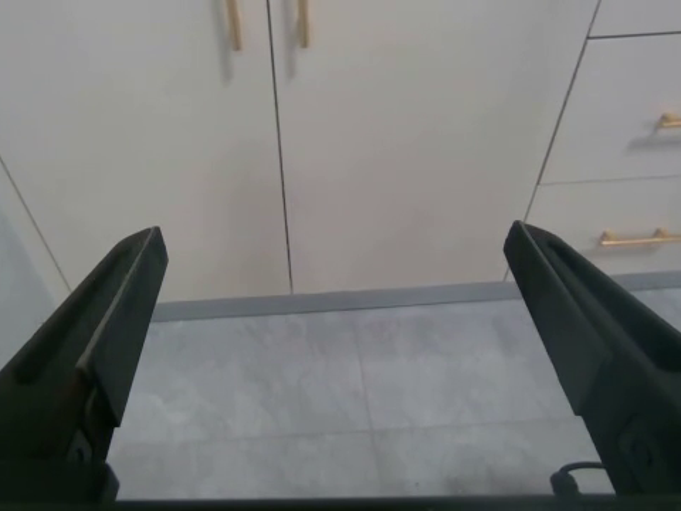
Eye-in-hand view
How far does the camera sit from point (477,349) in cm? 94.9 centimeters.
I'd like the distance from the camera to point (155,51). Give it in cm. 56.0 centimeters.
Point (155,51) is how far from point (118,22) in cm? 5.1 centimeters.
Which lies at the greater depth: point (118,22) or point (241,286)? Point (241,286).
